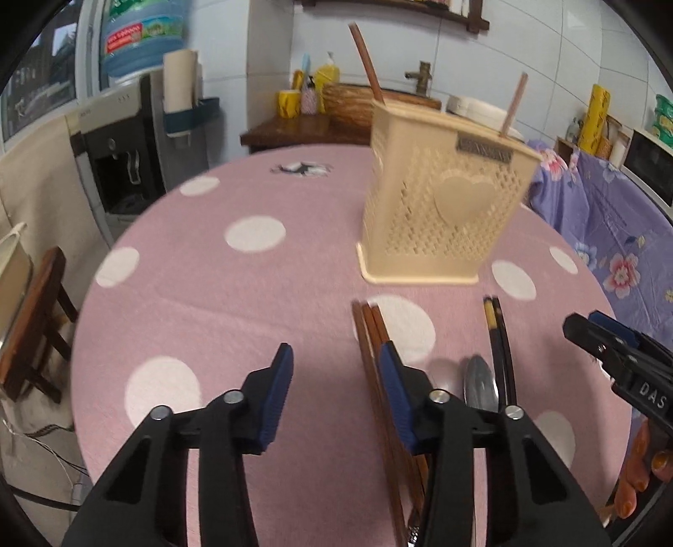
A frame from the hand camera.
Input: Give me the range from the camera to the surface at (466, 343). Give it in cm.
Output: 20.3 centimetres
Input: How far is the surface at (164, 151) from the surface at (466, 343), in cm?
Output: 77.0 centimetres
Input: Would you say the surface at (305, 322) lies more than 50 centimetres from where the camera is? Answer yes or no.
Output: No
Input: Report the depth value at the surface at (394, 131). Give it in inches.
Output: 5.6 inches
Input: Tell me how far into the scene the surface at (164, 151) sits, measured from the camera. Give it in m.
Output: 0.513 metres
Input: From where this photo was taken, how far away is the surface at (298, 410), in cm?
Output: 15.7 centimetres
